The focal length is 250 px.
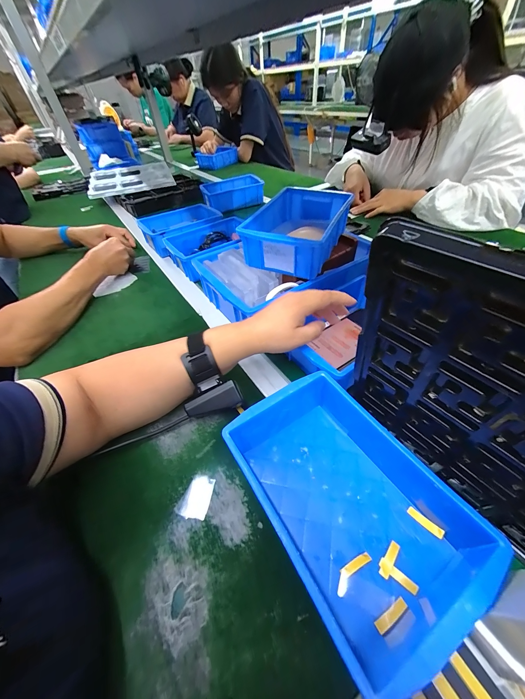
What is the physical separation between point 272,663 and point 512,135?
1003 millimetres

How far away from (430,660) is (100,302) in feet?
2.154

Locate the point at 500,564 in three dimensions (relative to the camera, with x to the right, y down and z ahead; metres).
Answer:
(0.155, 0.140, 0.165)

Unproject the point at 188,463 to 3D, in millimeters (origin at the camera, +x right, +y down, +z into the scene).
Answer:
(-85, 131, 293)

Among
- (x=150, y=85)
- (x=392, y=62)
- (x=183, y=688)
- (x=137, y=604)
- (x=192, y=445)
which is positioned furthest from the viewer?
(x=150, y=85)

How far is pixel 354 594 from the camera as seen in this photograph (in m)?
0.203

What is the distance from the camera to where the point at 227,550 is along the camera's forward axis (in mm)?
234

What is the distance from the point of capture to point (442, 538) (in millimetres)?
217

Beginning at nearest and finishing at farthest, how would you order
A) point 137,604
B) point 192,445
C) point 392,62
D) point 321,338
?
1. point 137,604
2. point 192,445
3. point 321,338
4. point 392,62

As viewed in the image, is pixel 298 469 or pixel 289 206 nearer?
pixel 298 469

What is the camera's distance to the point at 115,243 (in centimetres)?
57.4

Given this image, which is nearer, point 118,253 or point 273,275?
point 273,275

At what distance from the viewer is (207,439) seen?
1.014 feet

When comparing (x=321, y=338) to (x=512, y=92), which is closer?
(x=321, y=338)

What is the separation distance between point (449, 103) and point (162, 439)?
95.6 centimetres

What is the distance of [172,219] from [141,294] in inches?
12.87

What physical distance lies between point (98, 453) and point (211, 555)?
16.7 centimetres

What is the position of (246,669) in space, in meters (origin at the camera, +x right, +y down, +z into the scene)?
(-0.012, 0.235, 0.186)

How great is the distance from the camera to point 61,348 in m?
0.454

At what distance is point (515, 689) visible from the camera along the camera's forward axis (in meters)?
0.170

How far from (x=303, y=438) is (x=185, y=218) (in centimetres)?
72.2

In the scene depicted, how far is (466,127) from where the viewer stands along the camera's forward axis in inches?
25.15

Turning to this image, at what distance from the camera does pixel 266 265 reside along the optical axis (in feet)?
1.322
